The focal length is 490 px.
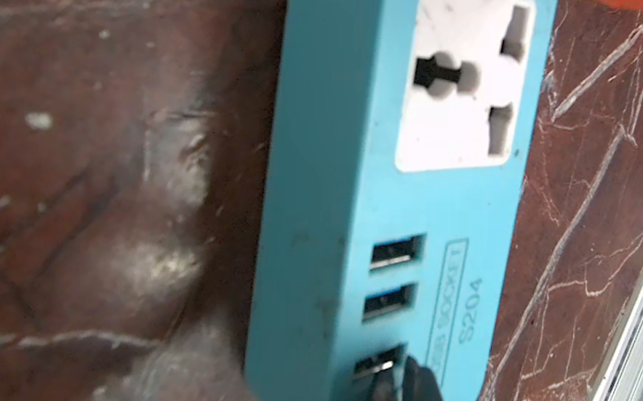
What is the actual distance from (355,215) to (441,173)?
0.020 m

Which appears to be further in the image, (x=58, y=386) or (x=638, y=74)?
(x=638, y=74)

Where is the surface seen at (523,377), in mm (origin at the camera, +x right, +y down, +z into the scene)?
(83, 66, 202)

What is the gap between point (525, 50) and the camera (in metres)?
0.095

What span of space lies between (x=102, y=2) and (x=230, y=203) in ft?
0.142

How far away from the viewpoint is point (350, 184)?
85 mm

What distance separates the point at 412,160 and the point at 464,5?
0.029m

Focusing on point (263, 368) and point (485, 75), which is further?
point (263, 368)

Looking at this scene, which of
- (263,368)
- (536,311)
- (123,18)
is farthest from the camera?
(536,311)

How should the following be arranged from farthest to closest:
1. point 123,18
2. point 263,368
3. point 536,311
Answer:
point 536,311 > point 263,368 > point 123,18

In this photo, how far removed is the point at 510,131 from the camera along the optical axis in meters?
0.100

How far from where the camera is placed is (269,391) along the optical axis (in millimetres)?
111

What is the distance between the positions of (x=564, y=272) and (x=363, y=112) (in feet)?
0.522

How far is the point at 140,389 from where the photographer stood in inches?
4.37

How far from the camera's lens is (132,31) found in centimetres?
8.8

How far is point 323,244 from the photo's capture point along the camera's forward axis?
0.092 meters

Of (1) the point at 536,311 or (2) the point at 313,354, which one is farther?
(1) the point at 536,311

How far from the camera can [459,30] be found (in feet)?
0.276

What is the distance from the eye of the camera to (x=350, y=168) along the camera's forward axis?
8.4 centimetres

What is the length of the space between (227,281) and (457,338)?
52 millimetres

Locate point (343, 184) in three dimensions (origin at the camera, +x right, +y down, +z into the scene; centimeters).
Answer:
(0.4, -0.3, 8.6)

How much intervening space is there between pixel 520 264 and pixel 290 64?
0.413ft

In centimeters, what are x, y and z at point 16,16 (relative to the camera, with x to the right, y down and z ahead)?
(-4.6, -2.7, 7.9)
